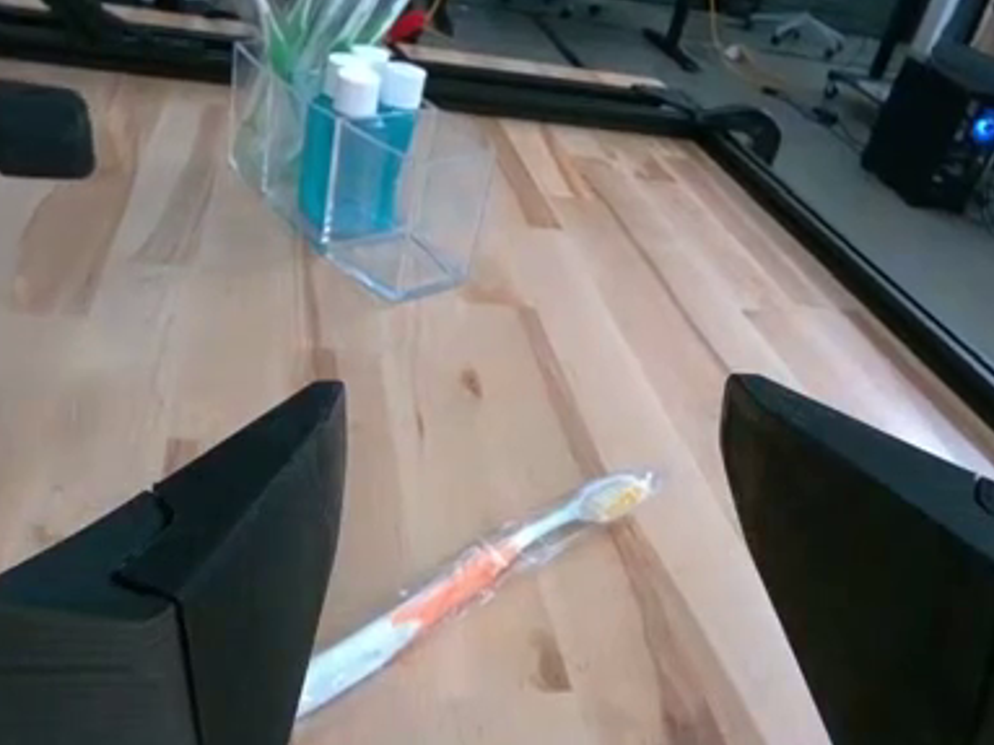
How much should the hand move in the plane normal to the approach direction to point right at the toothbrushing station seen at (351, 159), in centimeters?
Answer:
Aligning the claw with the toothbrushing station seen at (351, 159) in the gripper's own frame takes 7.4 cm left and 4.3 cm down.
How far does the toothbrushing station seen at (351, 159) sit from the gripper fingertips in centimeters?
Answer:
Around 36.0 cm to the toothbrushing station seen at (351, 159).
